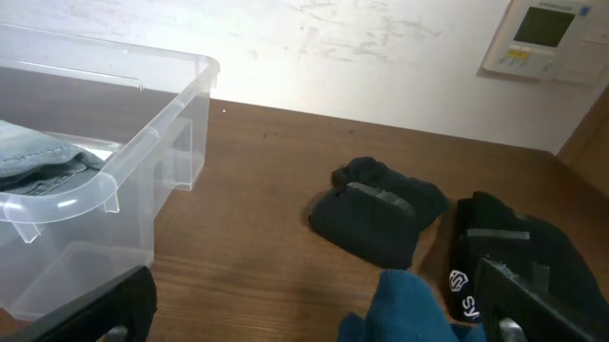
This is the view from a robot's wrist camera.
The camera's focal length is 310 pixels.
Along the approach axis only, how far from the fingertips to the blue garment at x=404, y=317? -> about 0.039 meters
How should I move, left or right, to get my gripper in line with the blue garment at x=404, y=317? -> right
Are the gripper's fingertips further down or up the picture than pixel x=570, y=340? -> up
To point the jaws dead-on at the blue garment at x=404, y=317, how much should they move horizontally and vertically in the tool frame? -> 0.052 meters to the right / 0.062 meters down
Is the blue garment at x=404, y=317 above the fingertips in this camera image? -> no
